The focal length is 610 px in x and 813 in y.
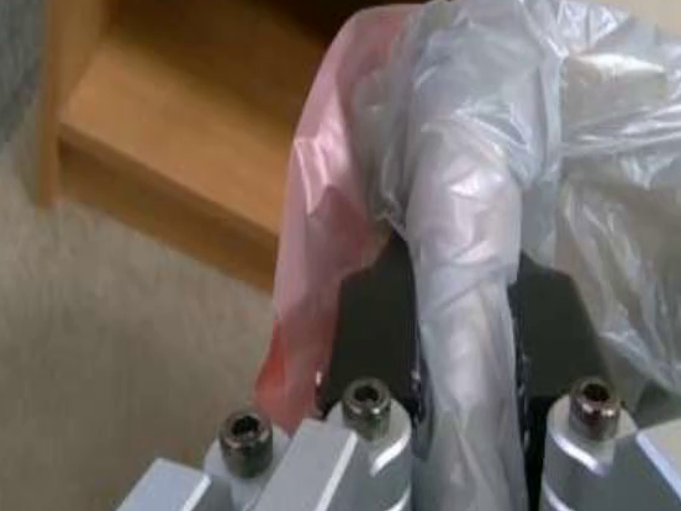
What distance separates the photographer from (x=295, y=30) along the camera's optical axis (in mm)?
543

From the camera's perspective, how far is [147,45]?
0.459 meters

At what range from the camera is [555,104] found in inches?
5.35

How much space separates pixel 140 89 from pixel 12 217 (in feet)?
0.355

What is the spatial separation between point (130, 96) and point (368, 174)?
13.25 inches

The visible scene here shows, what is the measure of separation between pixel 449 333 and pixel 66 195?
1.352ft

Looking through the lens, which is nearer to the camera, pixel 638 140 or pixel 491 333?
pixel 491 333

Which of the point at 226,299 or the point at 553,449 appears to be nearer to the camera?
the point at 553,449

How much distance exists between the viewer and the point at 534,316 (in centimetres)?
10.6

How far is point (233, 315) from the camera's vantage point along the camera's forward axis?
18.30 inches

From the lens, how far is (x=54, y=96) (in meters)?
0.388

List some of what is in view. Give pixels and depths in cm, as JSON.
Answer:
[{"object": "garbage bag", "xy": [664, 178], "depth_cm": 15.1}]

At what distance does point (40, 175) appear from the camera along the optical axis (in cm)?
42.8

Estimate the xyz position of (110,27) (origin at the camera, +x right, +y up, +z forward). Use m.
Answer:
(-0.166, 0.125, 0.451)

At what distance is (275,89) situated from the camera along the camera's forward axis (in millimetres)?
498

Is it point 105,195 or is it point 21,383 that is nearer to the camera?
point 21,383

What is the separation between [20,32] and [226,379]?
28.1 centimetres

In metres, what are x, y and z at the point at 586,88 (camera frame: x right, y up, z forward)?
(0.061, 0.031, 0.144)
